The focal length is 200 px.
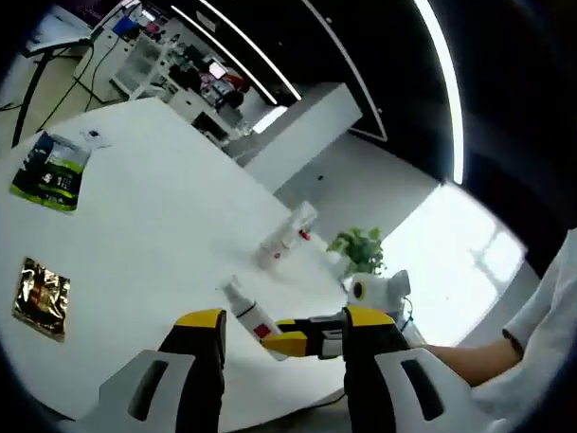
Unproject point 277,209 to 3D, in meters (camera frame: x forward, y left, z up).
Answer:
(1.156, 0.065, 0.038)

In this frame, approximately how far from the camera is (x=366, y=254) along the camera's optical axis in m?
1.140

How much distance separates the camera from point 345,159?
3.628 meters

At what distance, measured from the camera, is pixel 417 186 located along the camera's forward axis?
2.588 m

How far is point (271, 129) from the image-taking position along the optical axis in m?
3.049

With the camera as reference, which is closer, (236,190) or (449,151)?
(236,190)

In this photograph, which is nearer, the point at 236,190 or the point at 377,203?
the point at 236,190

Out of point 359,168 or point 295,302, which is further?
point 359,168

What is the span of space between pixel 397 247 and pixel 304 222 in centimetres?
237.8

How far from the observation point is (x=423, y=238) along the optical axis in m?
2.206

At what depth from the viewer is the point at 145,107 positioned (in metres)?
0.519

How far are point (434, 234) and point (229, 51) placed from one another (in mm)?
6177

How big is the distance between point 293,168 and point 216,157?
242.8 cm

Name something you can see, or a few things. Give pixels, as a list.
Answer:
- green leaflet (48, 171)
- gold packet (41, 298)

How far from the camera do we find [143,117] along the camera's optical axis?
0.464 m

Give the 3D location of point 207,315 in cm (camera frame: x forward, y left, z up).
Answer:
(8.9, 4.2, -5.2)

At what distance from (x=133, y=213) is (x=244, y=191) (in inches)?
25.39

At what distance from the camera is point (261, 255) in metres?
0.472
